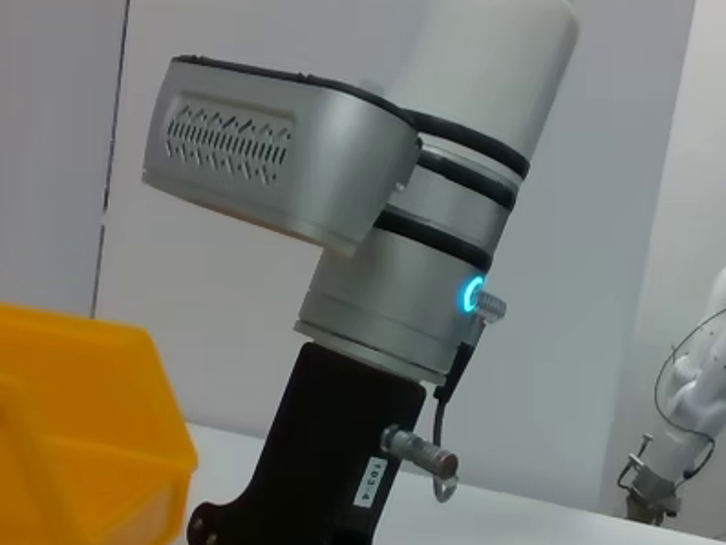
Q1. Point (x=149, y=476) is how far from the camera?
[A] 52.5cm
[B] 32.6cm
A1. A

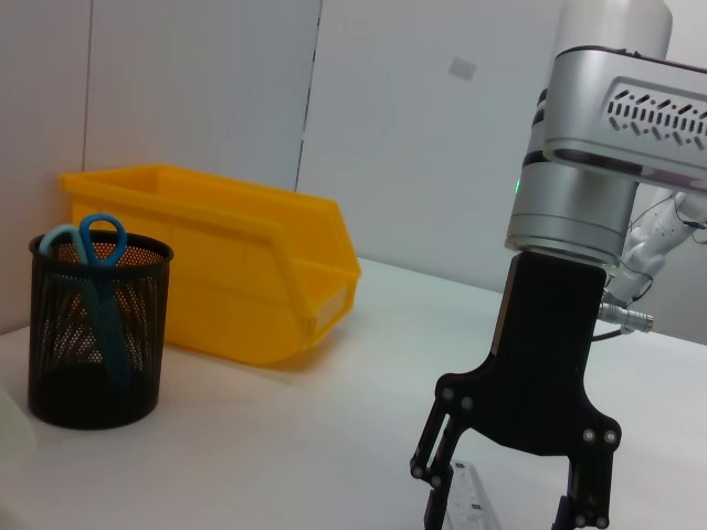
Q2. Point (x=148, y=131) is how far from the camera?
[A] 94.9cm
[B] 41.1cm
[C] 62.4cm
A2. C

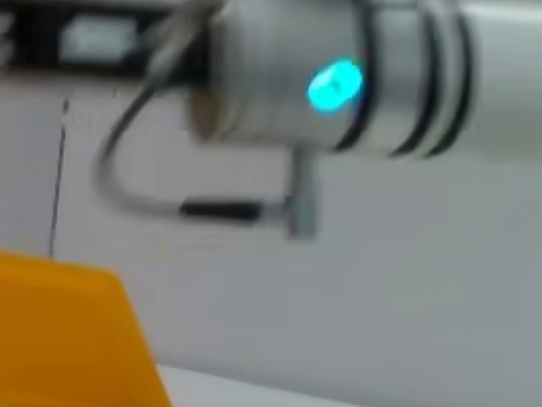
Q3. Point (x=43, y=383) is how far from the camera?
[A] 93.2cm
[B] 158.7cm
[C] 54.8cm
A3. C

